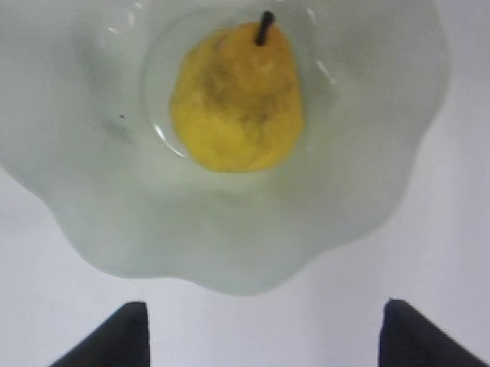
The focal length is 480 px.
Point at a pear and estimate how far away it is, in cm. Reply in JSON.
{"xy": [235, 105], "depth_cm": 21.2}
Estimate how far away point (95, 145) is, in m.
0.261
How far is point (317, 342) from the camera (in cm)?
29.2
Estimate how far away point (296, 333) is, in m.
0.291
